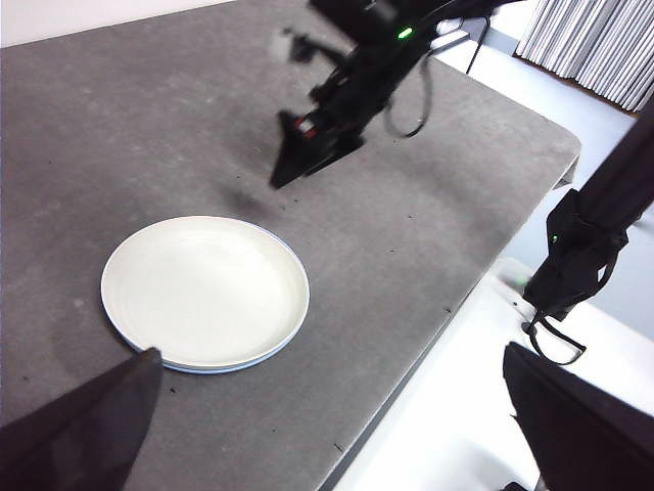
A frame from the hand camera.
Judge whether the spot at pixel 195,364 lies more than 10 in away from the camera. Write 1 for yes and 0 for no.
1
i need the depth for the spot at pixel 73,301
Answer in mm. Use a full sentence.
The depth of the spot at pixel 73,301 is 464 mm.
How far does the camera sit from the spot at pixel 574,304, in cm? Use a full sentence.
Measured from the camera, the spot at pixel 574,304 is 55.7 cm away.
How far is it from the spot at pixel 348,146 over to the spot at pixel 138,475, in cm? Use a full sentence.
Between the spot at pixel 348,146 and the spot at pixel 138,475, the distance is 38.6 cm.
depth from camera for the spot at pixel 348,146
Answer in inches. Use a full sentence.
Measured from the camera, the spot at pixel 348,146 is 21.4 in away.
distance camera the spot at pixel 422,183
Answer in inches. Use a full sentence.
Measured from the camera, the spot at pixel 422,183 is 28.8 in away.
